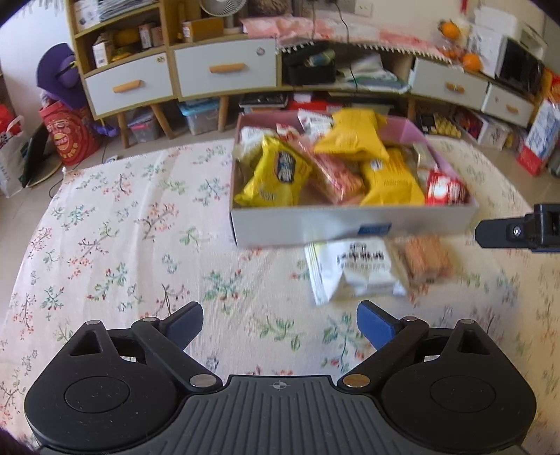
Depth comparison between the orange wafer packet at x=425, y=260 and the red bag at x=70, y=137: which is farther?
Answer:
the red bag
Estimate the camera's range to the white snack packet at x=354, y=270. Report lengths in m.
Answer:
0.200 metres
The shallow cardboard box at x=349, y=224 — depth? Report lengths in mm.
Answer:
218 millimetres
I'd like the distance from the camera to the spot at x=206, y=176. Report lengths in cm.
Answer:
30.9 centimetres
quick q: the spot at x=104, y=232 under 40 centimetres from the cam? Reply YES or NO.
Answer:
YES
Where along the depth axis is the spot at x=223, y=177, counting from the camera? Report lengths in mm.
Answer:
308 millimetres
